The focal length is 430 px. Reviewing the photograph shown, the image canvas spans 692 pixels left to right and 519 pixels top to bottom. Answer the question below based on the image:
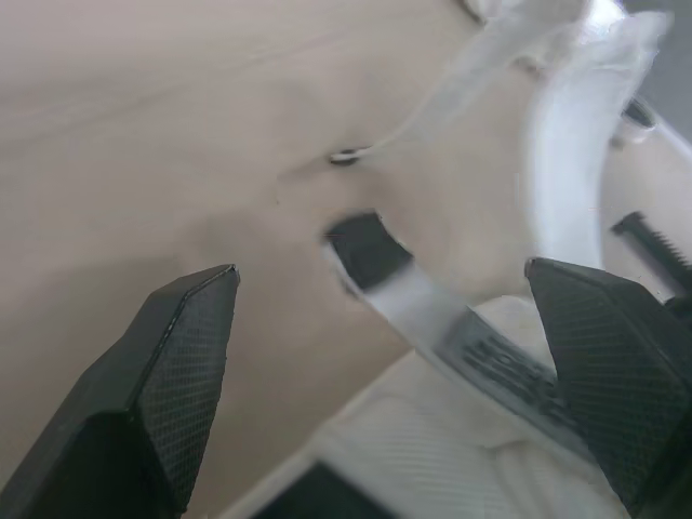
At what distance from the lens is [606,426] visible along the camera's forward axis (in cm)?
7.2

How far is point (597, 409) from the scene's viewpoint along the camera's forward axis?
7.5cm

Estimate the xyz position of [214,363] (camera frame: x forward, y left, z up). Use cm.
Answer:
(8.4, 2.6, -2.1)

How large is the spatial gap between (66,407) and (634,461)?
3.26 inches

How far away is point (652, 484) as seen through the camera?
6.3 cm

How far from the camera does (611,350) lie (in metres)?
0.070

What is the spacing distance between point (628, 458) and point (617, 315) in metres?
0.022

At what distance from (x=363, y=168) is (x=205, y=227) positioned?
0.238 ft

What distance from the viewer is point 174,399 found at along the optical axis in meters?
0.066

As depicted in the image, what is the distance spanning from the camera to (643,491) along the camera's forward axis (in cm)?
6.4

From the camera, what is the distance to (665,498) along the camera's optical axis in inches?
2.46

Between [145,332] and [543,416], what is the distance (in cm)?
7.5

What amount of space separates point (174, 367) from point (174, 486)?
1.8 centimetres

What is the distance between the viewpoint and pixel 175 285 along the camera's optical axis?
0.081 m

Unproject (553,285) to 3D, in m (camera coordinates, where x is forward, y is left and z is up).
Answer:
(0.093, -0.045, -0.006)

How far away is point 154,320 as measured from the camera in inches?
2.65

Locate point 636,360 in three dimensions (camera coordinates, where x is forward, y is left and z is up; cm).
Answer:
(6.4, -4.4, -1.6)

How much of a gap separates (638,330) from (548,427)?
29 mm
